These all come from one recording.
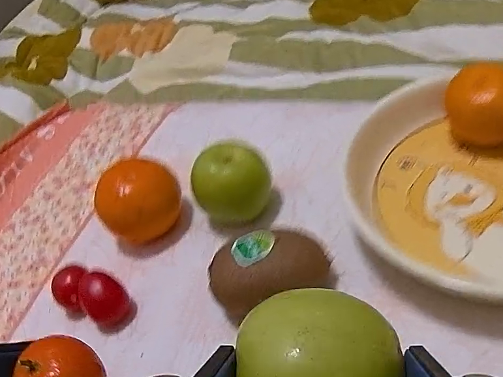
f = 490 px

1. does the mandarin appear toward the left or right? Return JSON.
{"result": "right"}
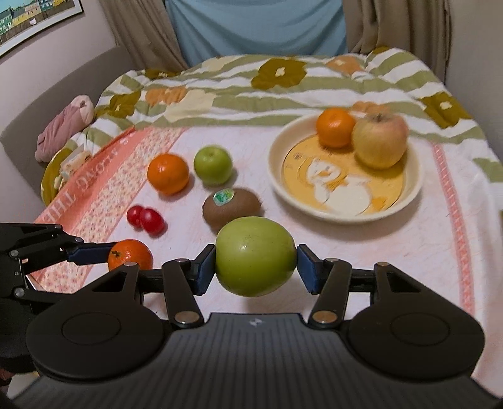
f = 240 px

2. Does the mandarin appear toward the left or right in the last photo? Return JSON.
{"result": "right"}
